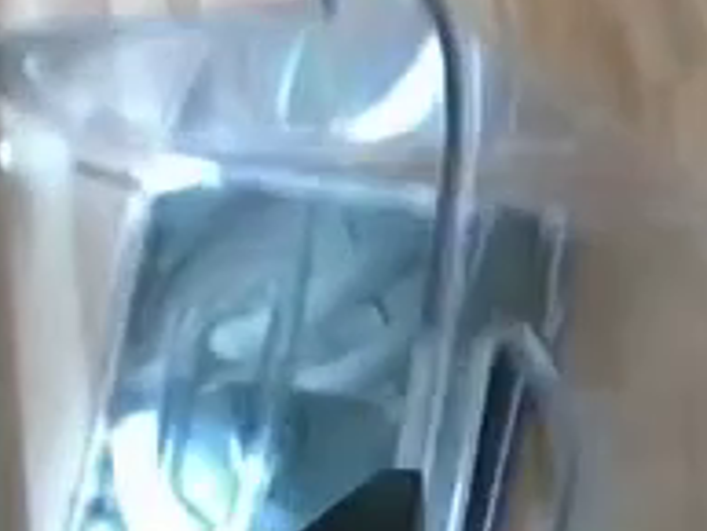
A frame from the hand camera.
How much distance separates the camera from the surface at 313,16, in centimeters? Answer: ~32.5 cm.
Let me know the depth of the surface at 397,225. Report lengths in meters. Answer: ~0.282 m.
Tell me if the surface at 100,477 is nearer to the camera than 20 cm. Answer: No.
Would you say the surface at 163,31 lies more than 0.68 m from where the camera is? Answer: No.
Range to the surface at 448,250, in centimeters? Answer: ~26.6 cm.
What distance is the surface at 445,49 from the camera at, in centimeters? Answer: ~27.3 cm.
